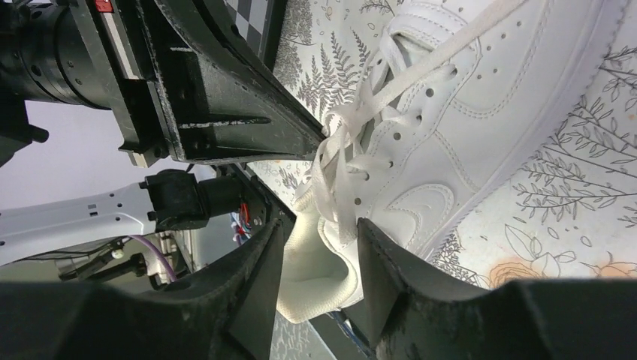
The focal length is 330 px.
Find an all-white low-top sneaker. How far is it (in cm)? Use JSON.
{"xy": [485, 64], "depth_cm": 14.4}
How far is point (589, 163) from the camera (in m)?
0.168
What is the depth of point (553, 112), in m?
0.158
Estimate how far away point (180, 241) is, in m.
1.133
